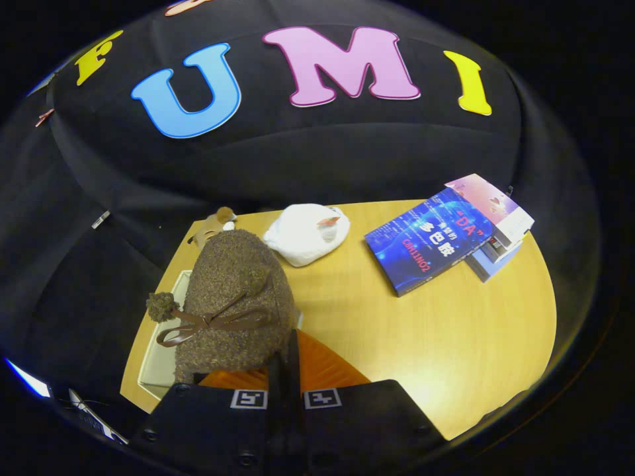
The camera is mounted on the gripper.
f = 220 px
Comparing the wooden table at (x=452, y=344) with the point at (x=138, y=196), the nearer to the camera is the wooden table at (x=452, y=344).
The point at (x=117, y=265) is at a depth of 64 cm.
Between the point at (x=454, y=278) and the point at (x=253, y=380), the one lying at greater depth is the point at (x=454, y=278).
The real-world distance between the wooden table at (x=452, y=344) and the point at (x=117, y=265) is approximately 119 cm.
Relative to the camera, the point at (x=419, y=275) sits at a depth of 38 cm.
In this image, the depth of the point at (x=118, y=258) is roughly 65 cm.
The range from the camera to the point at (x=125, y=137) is 44 cm.
